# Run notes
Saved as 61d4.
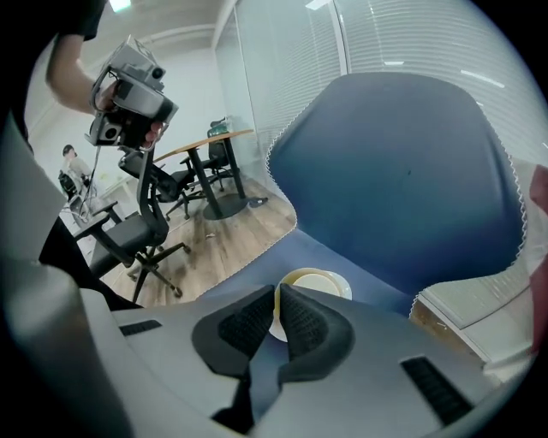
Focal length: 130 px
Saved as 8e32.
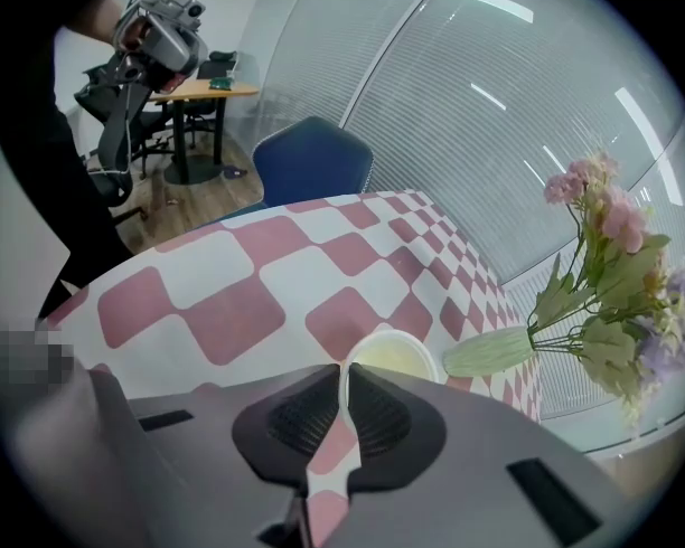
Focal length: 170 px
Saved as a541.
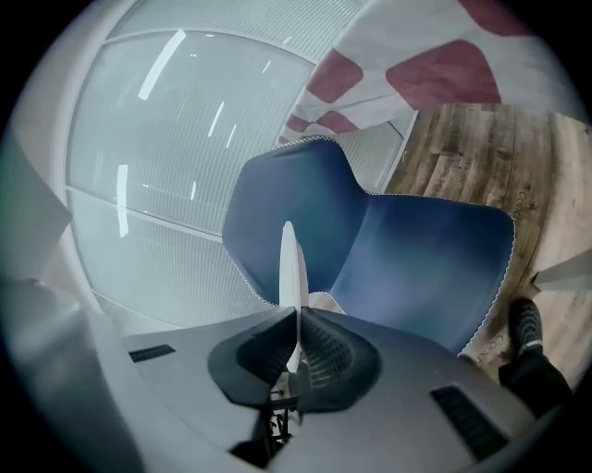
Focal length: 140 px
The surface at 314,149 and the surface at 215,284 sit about 106.7 cm from each other.
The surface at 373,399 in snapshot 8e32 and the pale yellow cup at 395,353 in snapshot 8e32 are 5.5 cm apart.
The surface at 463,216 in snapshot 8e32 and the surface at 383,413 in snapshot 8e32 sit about 81.2 cm from each other.
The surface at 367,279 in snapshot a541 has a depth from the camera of 37.9 cm.
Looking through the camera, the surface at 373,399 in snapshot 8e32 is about 7.7 cm away.
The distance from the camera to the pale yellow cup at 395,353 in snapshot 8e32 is 12.5 cm.
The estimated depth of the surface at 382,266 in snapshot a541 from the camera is 34.6 cm.
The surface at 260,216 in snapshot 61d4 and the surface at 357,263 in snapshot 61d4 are 109.7 cm apart.
